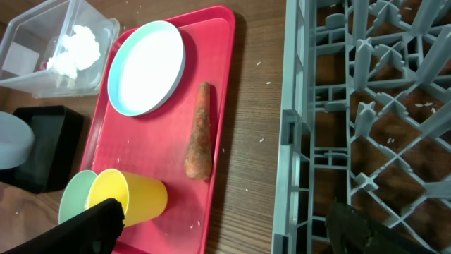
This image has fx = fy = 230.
(1) Looking at the picture, is the red tray at pixel 137,144 down or up from the cup? Just say which.
Solution: up
(2) Is the gripper to the left or right of the plate at pixel 148,65 in the image?
Solution: right
(3) If the camera-carrying gripper advances 6.6 cm, do the fingertips travel past the point even with the cup?
Solution: nope
(4) Would the cup have to move left to line up with the gripper?
Solution: nope
(5) Name the horizontal side of the red tray at pixel 137,144, as seen in the picture, where the gripper is.
Solution: right
(6) In the picture, does the path from the cup to the plate at pixel 148,65 go down or up?
Solution: up
